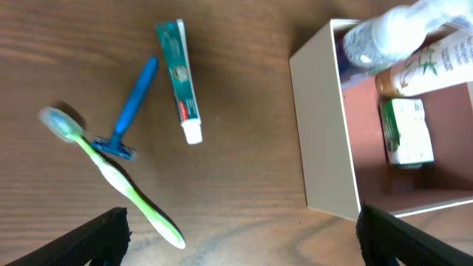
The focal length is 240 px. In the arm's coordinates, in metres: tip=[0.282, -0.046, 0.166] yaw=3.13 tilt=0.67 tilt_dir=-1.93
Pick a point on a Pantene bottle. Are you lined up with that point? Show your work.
Pantene bottle: pixel (437, 69)
Going straight down, the gripper lands at: (194, 189)
Gap right in the image ≈ 0.251 m
Gap up in the image ≈ 0.134 m
Image right, in the arm's axes = (cos(yaw), sin(yaw)) = (cos(3.13), sin(3.13)) = (-1.000, 0.012)
Image up, in the arm's axes = (-sin(yaw), cos(yaw)) = (-0.012, -1.000)
Move = gap right × image right + gap up × image up = 0.251 × (-1.000, 0.012) + 0.134 × (-0.012, -1.000) = (-0.253, -0.131) m
Target = tip + move = (0.282, -0.046) + (-0.253, -0.131) = (0.029, -0.177) m
Distance to move = √((-0.253)² + (-0.131)²) = 0.285 m
Lined up (within 0.02 m)? 0.285 ≥ 0.02, so no
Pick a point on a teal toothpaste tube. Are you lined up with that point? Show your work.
Teal toothpaste tube: pixel (171, 30)
Going straight down, the gripper lands at: (194, 189)
Gap right in the image ≈ -0.034 m
Gap up in the image ≈ 0.179 m
Image right, in the arm's axes = (cos(yaw), sin(yaw)) = (cos(3.13), sin(3.13)) = (-1.000, 0.012)
Image up, in the arm's axes = (-sin(yaw), cos(yaw)) = (-0.012, -1.000)
Move = gap right × image right + gap up × image up = -0.034 × (-1.000, 0.012) + 0.179 × (-0.012, -1.000) = (0.032, -0.179) m
Target = tip + move = (0.282, -0.046) + (0.032, -0.179) = (0.314, -0.225) m
Distance to move = √(0.032² + (-0.179)²) = 0.182 m
Lined up (within 0.02 m)? 0.182 ≥ 0.02, so no
